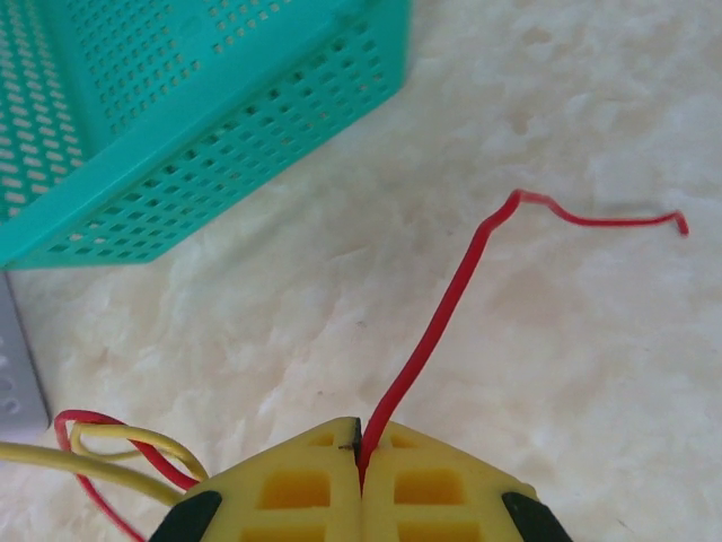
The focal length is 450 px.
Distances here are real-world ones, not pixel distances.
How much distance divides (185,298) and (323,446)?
7.91 inches

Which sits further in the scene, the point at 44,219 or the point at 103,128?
the point at 103,128

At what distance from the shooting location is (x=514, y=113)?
8.62 inches

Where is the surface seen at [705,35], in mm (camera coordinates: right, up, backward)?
(156, 109, -199)

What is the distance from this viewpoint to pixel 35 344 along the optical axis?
28.3 centimetres

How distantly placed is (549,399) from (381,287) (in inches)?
3.55

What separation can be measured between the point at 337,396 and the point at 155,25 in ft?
0.948

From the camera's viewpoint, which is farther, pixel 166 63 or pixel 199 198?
pixel 166 63

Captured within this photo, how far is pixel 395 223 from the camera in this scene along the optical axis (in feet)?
0.740

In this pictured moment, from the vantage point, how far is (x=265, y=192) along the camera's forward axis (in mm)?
254

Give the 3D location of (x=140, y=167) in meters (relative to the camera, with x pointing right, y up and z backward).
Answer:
(-0.074, 0.036, -0.147)

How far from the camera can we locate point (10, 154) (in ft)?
0.792

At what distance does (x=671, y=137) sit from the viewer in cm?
19.4

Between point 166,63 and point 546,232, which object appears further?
point 166,63

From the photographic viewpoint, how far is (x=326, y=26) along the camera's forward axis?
137 mm

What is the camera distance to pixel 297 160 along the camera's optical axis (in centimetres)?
24.5

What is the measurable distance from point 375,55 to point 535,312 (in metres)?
0.132

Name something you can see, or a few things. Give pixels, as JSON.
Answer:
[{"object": "red cable", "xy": [452, 295]}]
